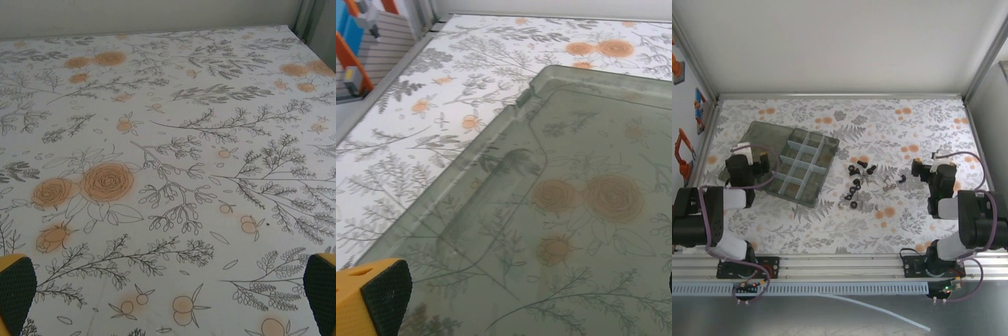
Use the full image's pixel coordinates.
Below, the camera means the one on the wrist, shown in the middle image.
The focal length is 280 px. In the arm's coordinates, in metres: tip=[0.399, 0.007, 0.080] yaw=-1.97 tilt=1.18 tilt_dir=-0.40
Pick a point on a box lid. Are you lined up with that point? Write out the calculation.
Box lid: pixel (607, 196)
Spot straight below the gripper: (543, 321)
Offset right in the image ≈ 0.047 m
Offset up in the image ≈ 0.076 m
Image right, in the arm's axes = (cos(yaw), sin(yaw)) = (cos(-1.97), sin(-1.97)) = (-0.389, -0.921)
Image up, in the arm's axes = (-sin(yaw), cos(yaw)) = (0.921, -0.389)
Move = offset right × image right + offset up × image up = 0.047 × (-0.389, -0.921) + 0.076 × (0.921, -0.389) = (0.052, -0.073) m
Target = tip + move = (0.399, 0.007) + (0.052, -0.073) = (0.451, -0.066) m
Length of the move = √(0.052² + (-0.073)²) = 0.090 m
Lined up (within 0.02 m)? 0.090 ≥ 0.02, so no
